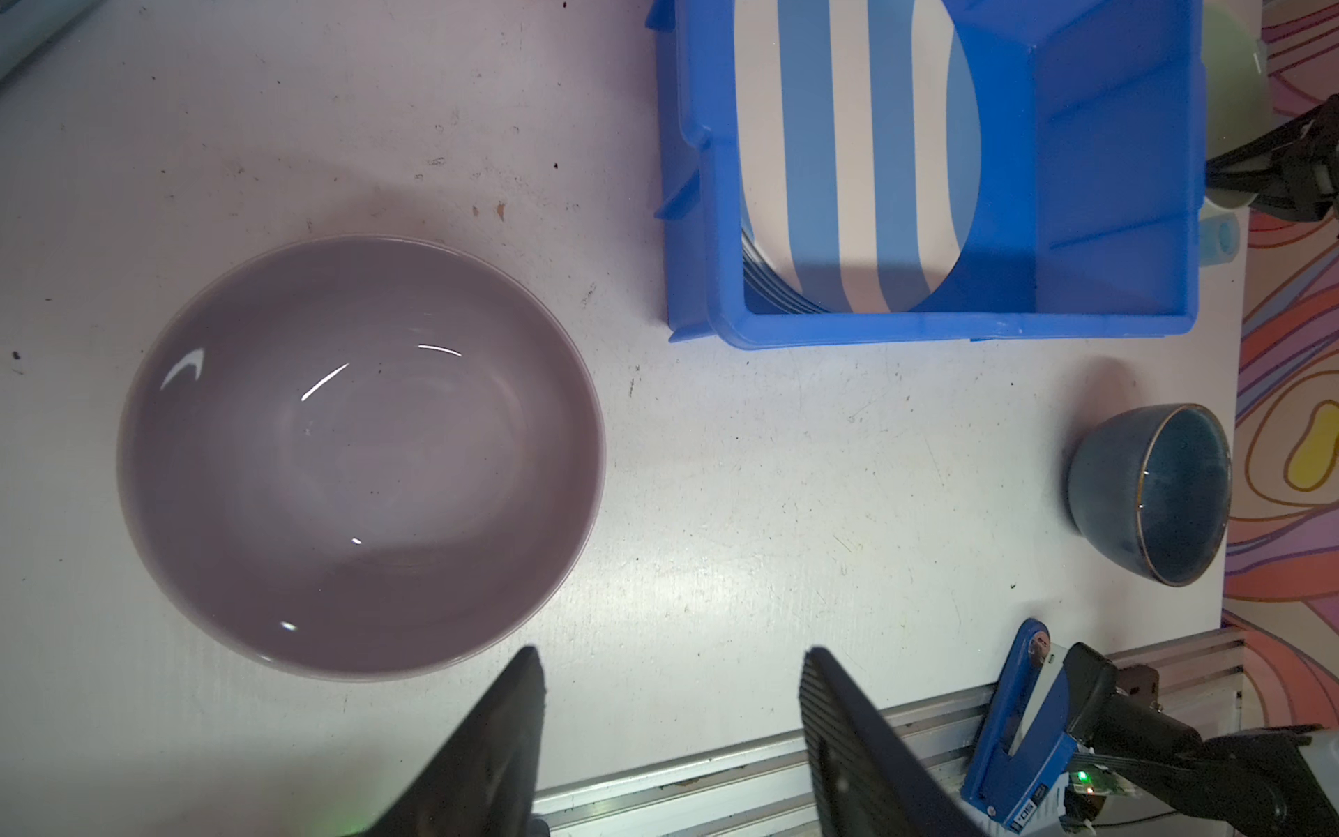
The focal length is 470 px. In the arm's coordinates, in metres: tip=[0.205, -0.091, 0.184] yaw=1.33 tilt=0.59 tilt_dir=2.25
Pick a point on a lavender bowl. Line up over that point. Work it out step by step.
Lavender bowl: at (363, 457)
Where the gripper would land: (566, 533)
Gap right in the picture ≈ -0.086 m
Gap up in the picture ≈ 0.029 m
Picture right, in the arm's axes = (cos(yaw), sin(yaw)) = (cos(1.33), sin(1.33)) = (0.238, 0.971)
Picture up, in the arm's axes = (-sin(yaw), cos(yaw)) = (-0.971, 0.238)
Move = gap right × picture right + gap up × picture up = -0.086 × (0.238, 0.971) + 0.029 × (-0.971, 0.238) = (-0.049, -0.077) m
New position = tip + move = (0.205, -0.091) + (-0.049, -0.077) = (0.156, -0.168) m
Distance to move = √((-0.049)² + (-0.077)²) = 0.091 m
Lined up to begin with (within 0.02 m)? 0.091 ≥ 0.02, so no
